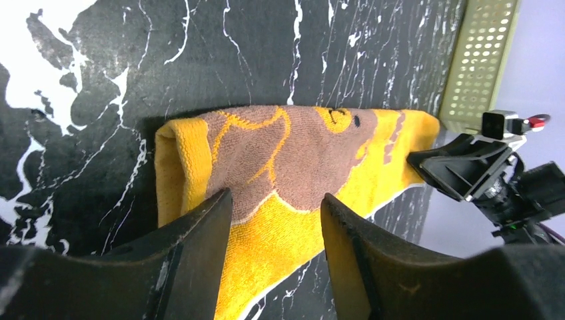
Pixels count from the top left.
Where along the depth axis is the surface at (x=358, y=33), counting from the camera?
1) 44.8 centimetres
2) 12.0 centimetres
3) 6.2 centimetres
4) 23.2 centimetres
4
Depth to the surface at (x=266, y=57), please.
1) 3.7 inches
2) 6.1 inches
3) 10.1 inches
2
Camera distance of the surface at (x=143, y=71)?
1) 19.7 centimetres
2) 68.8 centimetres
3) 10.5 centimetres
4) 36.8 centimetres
3
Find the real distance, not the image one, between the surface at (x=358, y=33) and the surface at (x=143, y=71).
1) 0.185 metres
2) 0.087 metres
1
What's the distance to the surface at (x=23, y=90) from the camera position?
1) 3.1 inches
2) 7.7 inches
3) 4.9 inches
1
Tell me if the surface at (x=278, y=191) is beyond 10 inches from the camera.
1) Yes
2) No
2
